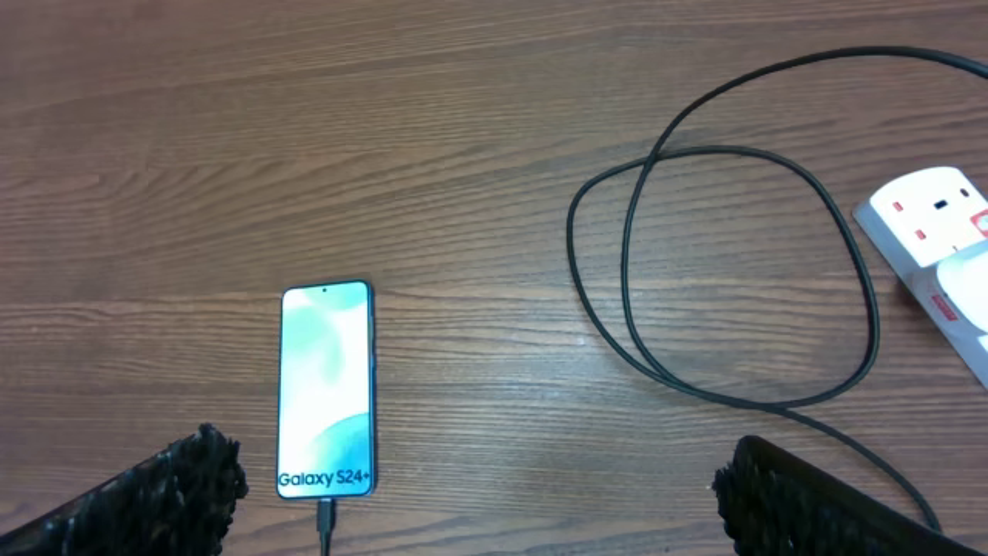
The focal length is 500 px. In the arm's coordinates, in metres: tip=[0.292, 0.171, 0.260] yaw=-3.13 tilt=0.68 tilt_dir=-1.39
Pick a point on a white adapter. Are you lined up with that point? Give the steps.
White adapter: pixel (920, 216)
Where the gripper would land if lowered vertically: (542, 414)
Offset right in the picture ≈ 0.250 m
Offset up in the picture ≈ 0.128 m
Picture right, in the arm's axes = (cos(yaw), sin(yaw)) = (cos(-3.13), sin(-3.13)) = (-1.000, -0.012)
Picture up, in the arm's axes = (-sin(yaw), cos(yaw)) = (0.012, -1.000)
Move = offset right * picture right + offset up * picture up = 0.250 * (-1.000, -0.012) + 0.128 * (0.012, -1.000) = (-0.248, -0.131) m
New position = tip + move = (0.292, 0.171) + (-0.248, -0.131) = (0.044, 0.040) m
Length of the move = sqrt((-0.248)^2 + (-0.131)^2) = 0.280 m
Lined up (within 0.02 m)? 0.280 >= 0.02, so no
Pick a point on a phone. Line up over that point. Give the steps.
Phone: pixel (328, 465)
Where the gripper would land if lowered vertically: (542, 414)
Offset right in the picture ≈ -0.154 m
Offset up in the picture ≈ -0.038 m
Picture right, in the arm's axes = (cos(yaw), sin(yaw)) = (cos(-3.13), sin(-3.13)) = (-1.000, -0.012)
Picture up, in the arm's axes = (-sin(yaw), cos(yaw)) = (0.012, -1.000)
Move = offset right * picture right + offset up * picture up = -0.154 * (-1.000, -0.012) + (-0.038) * (0.012, -1.000) = (0.154, 0.040) m
New position = tip + move = (0.292, 0.171) + (0.154, 0.040) = (0.446, 0.211) m
Length of the move = sqrt(0.154^2 + 0.040^2) = 0.159 m
Lined up before moving (within 0.02 m)? 0.159 >= 0.02, so no
